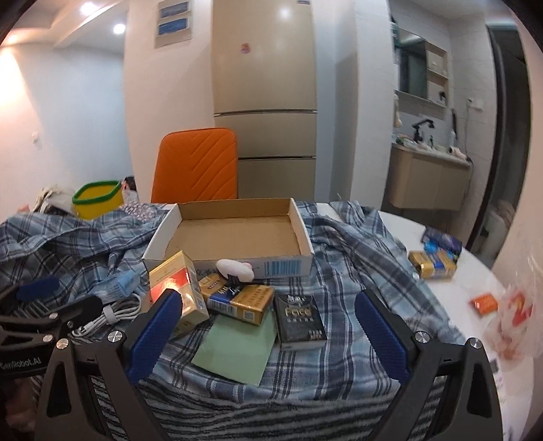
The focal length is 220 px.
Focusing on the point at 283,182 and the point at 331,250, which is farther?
the point at 283,182

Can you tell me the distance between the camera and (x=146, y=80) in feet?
4.111

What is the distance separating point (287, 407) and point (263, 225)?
0.323 meters

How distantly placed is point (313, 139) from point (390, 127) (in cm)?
50.2

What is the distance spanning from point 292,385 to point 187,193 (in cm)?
71.4

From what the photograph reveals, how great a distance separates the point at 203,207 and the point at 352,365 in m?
0.389

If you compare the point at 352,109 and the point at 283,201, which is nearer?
the point at 283,201

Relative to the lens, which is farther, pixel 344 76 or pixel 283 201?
pixel 344 76

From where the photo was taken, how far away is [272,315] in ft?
0.744

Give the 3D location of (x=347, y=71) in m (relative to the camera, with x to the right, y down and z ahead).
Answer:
(0.478, -0.942, 1.071)

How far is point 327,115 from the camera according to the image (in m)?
1.469

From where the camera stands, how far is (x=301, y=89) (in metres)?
0.930

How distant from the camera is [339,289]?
263 millimetres

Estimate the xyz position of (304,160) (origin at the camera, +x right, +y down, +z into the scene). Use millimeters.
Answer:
(175, -313, 1104)

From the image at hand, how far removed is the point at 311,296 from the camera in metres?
0.237

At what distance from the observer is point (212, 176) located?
695 millimetres

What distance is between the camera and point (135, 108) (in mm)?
1359

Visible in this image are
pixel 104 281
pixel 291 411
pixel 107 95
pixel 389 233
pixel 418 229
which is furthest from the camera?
pixel 107 95

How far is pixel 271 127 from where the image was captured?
102.1 centimetres

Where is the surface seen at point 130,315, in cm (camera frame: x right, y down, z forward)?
(-17.3, 11.5, 20.6)

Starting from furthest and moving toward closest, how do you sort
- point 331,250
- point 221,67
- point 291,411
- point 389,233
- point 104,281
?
point 221,67 → point 389,233 → point 331,250 → point 104,281 → point 291,411

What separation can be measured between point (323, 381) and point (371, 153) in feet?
4.100

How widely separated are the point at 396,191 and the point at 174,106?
172.4 cm
